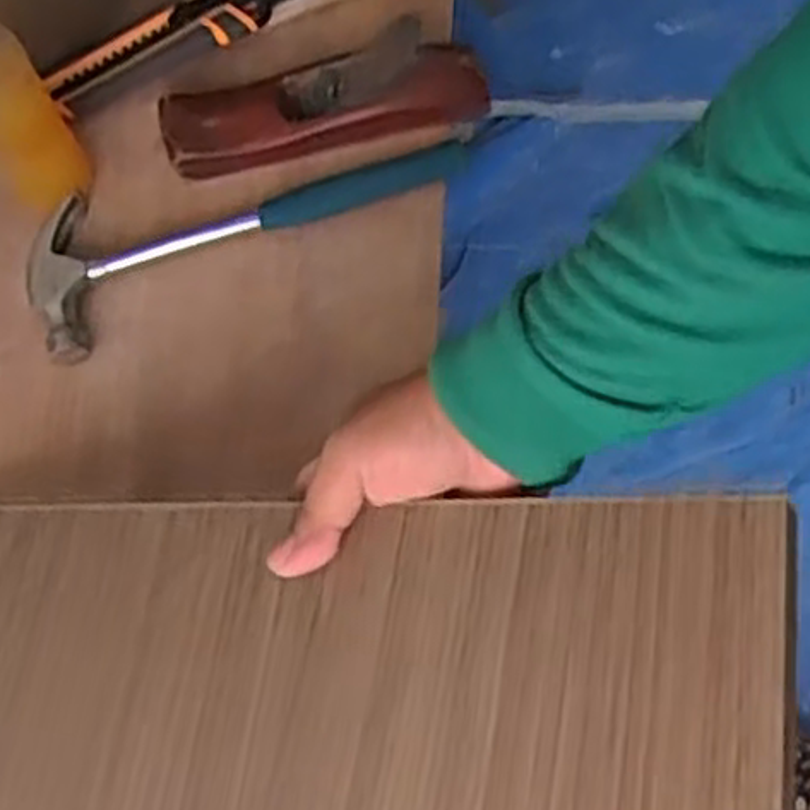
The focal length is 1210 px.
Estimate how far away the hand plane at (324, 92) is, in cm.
72.7
